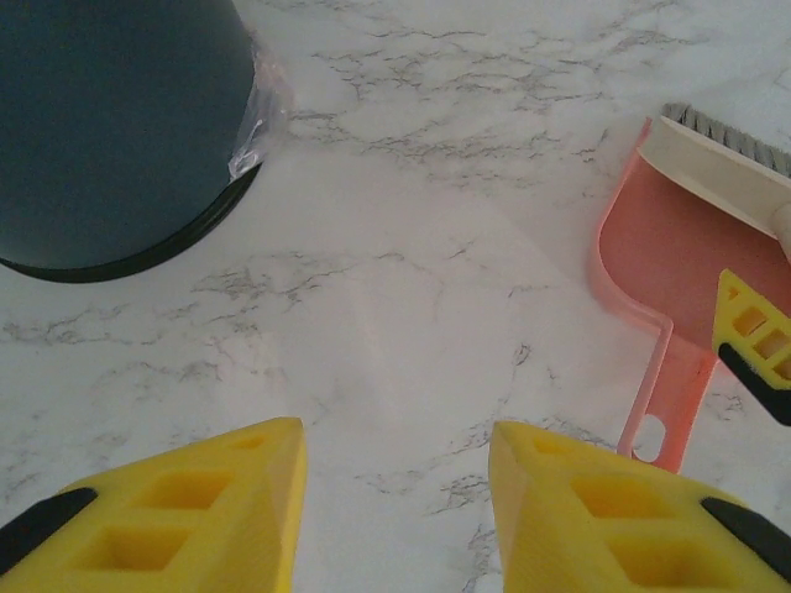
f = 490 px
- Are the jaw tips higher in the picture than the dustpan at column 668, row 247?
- No.
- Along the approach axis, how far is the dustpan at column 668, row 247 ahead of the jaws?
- Estimated 0.199 meters.
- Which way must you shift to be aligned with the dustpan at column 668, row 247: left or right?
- I'm going with right.
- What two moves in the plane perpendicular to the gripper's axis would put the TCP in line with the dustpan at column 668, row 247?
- Move 0.160 meters to the right and 0.045 meters down.
